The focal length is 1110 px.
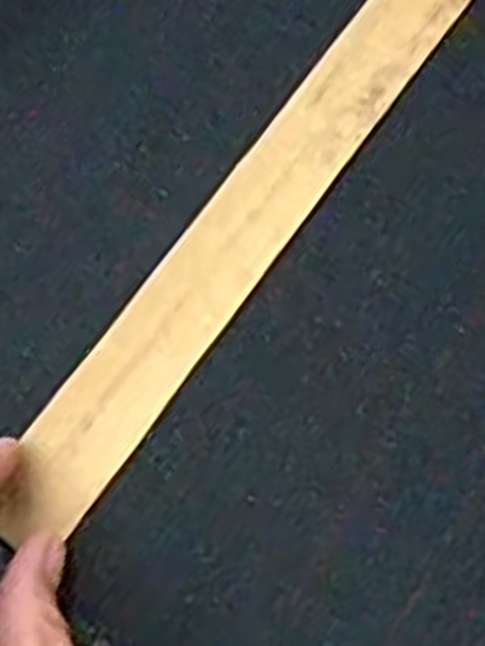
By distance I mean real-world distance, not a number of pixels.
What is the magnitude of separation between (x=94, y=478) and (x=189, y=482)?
0.082 ft

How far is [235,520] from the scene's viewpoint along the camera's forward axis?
0.300 meters

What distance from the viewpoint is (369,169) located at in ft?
1.044

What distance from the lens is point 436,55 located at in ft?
1.060

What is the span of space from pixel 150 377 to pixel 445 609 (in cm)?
9.7

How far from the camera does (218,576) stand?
29.6cm

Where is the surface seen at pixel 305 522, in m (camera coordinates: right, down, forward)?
(0.017, 0.052, 0.300)

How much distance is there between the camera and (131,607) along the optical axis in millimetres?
291

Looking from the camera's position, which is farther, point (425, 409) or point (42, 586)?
point (425, 409)

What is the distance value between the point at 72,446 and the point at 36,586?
4.0 centimetres

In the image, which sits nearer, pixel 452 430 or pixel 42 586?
pixel 42 586

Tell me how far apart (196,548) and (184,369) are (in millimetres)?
47

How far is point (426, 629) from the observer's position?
0.293 metres

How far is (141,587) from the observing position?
0.293 metres

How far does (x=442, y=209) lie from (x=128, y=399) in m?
0.104

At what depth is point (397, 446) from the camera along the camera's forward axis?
0.305m

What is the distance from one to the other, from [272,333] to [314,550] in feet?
0.192

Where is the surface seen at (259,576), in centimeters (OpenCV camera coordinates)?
(0.5, 6.5, 29.7)

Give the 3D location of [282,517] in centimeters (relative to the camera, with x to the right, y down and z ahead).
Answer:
(1.1, 5.1, 30.0)

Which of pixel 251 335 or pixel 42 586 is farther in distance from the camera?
pixel 251 335

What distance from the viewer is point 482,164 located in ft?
1.051
